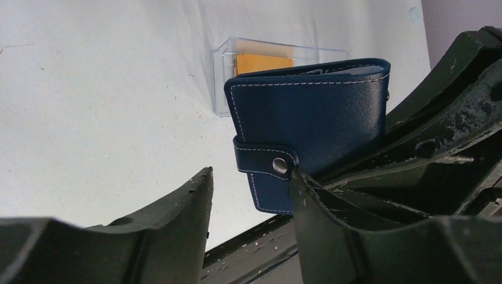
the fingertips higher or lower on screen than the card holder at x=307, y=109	Lower.
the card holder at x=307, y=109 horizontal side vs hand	Right.
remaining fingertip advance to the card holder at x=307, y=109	0.8 cm.
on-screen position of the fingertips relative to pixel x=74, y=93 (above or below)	Below.
